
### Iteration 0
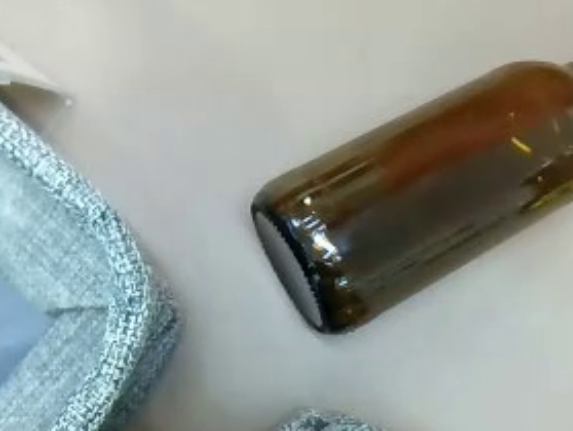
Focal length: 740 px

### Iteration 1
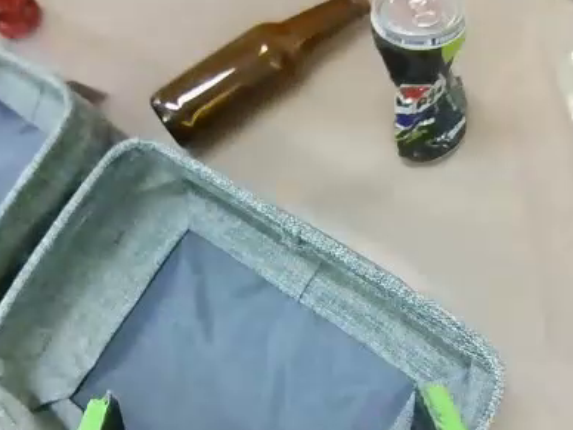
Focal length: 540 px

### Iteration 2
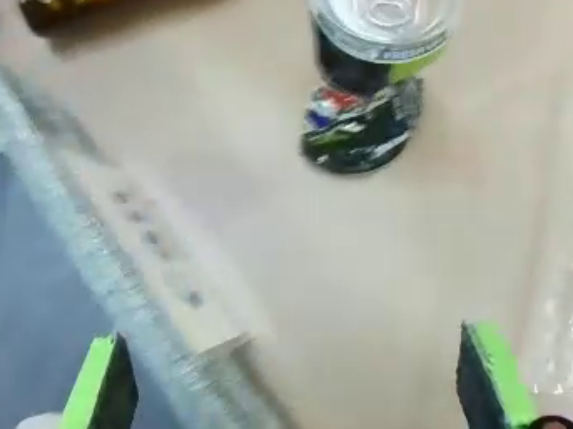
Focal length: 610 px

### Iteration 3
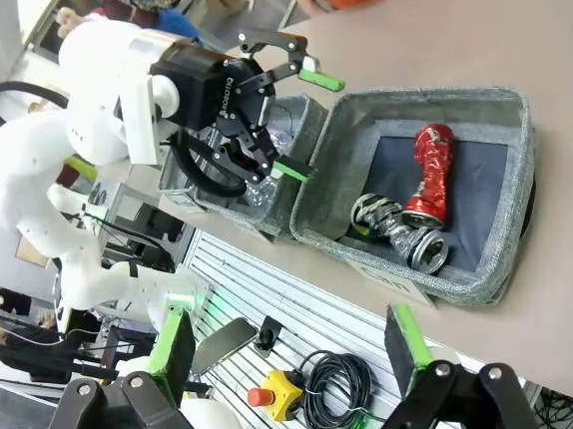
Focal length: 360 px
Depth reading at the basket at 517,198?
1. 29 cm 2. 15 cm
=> 1
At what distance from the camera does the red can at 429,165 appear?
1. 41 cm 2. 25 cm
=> 1
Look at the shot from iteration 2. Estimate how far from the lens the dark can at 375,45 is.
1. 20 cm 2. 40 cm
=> 1
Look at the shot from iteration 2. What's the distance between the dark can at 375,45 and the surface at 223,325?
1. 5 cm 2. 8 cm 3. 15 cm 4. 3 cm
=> 3
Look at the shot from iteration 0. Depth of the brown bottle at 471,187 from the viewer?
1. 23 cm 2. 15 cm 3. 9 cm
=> 1
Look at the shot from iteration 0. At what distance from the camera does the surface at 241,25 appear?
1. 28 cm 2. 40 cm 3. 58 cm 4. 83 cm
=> 1
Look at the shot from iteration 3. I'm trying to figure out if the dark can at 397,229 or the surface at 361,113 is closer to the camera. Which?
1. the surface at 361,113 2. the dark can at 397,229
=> 2
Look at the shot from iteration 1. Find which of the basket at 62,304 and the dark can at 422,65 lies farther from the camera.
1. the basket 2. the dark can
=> 1
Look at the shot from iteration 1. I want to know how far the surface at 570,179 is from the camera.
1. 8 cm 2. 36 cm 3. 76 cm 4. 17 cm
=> 2
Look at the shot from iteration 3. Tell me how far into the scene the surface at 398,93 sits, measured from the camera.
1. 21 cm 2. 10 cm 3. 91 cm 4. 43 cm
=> 4
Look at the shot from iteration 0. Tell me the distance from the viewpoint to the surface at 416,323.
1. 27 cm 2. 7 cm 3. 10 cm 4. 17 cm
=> 1
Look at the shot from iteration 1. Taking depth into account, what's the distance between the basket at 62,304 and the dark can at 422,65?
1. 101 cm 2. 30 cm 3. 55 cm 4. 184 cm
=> 2
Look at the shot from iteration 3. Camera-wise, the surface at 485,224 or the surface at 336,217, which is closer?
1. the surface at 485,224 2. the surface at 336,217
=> 1
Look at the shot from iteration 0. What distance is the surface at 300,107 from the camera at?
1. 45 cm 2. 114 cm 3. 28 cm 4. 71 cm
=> 3
